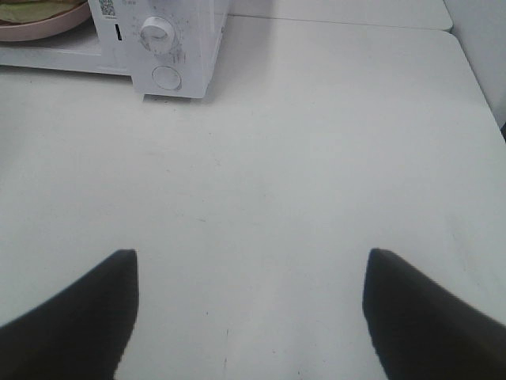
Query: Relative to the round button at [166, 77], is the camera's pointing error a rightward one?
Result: yes
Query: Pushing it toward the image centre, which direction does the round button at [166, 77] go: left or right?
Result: right
